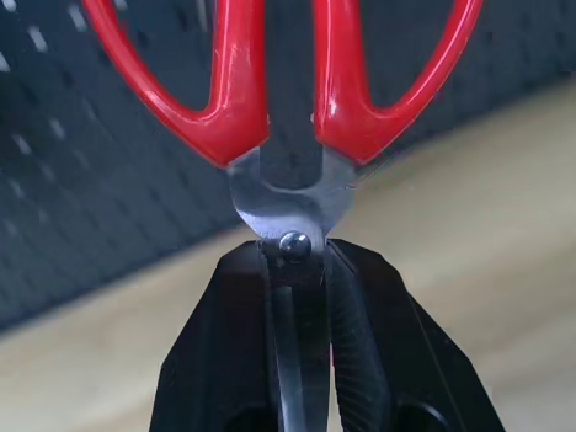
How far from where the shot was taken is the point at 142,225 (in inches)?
14.19

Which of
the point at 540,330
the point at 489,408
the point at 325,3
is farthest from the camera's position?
the point at 540,330

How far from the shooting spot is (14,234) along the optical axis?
0.34m

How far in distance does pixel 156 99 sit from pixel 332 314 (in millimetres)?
52

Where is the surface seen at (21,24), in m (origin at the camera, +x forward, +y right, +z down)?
(0.239, -0.136, -0.098)

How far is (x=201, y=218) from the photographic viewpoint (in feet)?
1.21

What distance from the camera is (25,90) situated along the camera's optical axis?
0.26 metres

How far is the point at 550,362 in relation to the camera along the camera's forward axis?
9.18 inches

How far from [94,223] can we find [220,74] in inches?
11.59

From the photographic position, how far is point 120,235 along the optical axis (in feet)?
1.19

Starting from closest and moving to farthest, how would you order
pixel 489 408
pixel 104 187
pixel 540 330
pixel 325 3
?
pixel 489 408, pixel 325 3, pixel 540 330, pixel 104 187

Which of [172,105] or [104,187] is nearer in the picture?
[172,105]

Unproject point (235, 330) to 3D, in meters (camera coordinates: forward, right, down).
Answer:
(0.069, -0.007, 0.016)

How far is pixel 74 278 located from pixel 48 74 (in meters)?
0.18

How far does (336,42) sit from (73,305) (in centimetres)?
34.9

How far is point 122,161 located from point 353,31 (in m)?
0.26

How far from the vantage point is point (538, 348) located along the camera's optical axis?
0.784 feet

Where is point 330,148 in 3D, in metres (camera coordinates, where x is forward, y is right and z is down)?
(0.092, 0.008, -0.013)

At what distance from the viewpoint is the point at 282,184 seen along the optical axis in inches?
3.66

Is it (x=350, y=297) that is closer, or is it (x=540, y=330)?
(x=350, y=297)

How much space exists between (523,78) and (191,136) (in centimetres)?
33.2

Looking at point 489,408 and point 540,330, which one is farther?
point 540,330

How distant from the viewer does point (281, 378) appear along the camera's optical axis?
94 mm
